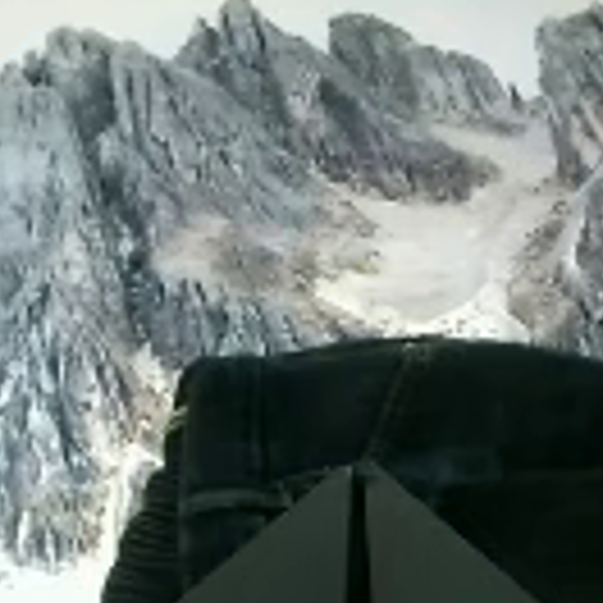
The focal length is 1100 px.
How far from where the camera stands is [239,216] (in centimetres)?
71.3

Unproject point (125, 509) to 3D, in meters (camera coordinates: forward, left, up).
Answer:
(0.596, 0.095, -0.113)

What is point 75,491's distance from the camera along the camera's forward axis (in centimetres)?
60.4

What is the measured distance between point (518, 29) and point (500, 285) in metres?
0.233

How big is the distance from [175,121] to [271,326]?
180mm

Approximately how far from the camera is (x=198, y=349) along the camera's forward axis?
655 mm

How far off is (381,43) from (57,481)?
0.400m

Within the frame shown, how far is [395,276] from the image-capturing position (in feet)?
2.265

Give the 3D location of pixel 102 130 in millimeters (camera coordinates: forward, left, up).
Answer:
(751, 135, 117)

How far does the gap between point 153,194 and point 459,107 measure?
0.224 meters

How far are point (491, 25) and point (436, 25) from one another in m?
0.042

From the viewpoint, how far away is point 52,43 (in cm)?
79.7

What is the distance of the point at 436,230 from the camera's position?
28.04 inches

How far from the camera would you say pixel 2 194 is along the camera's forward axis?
718 mm

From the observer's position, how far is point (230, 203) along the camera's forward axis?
0.719 metres

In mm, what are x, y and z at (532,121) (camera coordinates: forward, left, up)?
(763, -161, 126)

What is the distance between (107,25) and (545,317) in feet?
1.268

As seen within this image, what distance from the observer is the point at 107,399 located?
63.5 centimetres
